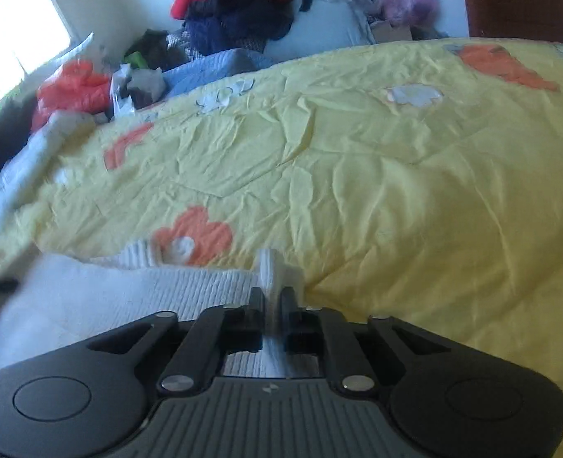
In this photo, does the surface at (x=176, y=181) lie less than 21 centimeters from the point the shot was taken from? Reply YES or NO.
NO
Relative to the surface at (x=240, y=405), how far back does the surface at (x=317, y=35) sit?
124.4 centimeters
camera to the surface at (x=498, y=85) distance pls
23.9 centimeters
